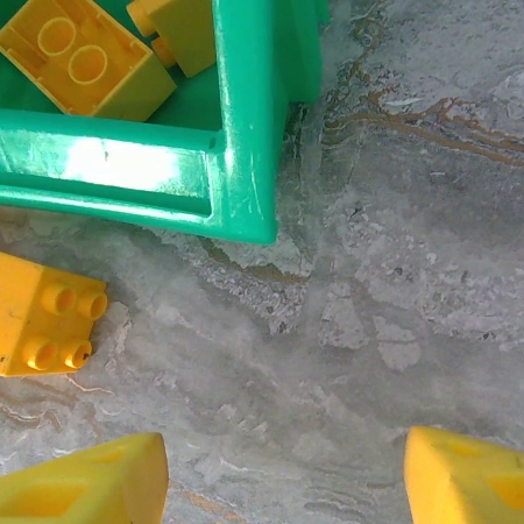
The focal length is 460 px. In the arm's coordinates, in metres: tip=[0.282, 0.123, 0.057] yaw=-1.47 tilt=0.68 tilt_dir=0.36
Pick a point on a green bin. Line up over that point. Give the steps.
Green bin: pixel (243, 141)
Where the gripper would land: (315, 428)
Gap right in the image ≈ -0.005 m
Gap up in the image ≈ 0.065 m
Image right, in the arm's axes = (cos(yaw), sin(yaw)) = (cos(-1.47), sin(-1.47)) = (0.101, -0.995)
Image up, in the arm's axes = (-sin(yaw), cos(yaw)) = (0.995, 0.101)
Move = gap right * image right + gap up * image up = -0.005 * (0.101, -0.995) + 0.065 * (0.995, 0.101) = (0.064, 0.012) m
Target = tip + move = (0.282, 0.123) + (0.064, 0.012) = (0.346, 0.135) m
Distance to move = sqrt(0.064^2 + 0.012^2) = 0.065 m
Lined up before moving (within 0.02 m)? 0.065 >= 0.02, so no
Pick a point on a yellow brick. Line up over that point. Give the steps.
Yellow brick: pixel (6, 309)
Where the gripper would land: (315, 428)
Gap right in the image ≈ -0.080 m
Gap up in the image ≈ 0.035 m
Image right, in the arm's axes = (cos(yaw), sin(yaw)) = (cos(-1.47), sin(-1.47)) = (0.101, -0.995)
Image up, in the arm's axes = (-sin(yaw), cos(yaw)) = (0.995, 0.101)
Move = gap right * image right + gap up * image up = -0.080 * (0.101, -0.995) + 0.035 * (0.995, 0.101) = (0.027, 0.083) m
Target = tip + move = (0.282, 0.123) + (0.027, 0.083) = (0.309, 0.206) m
Distance to move = sqrt(0.027^2 + 0.083^2) = 0.087 m
Lined up before moving (within 0.02 m)? 0.087 >= 0.02, so no
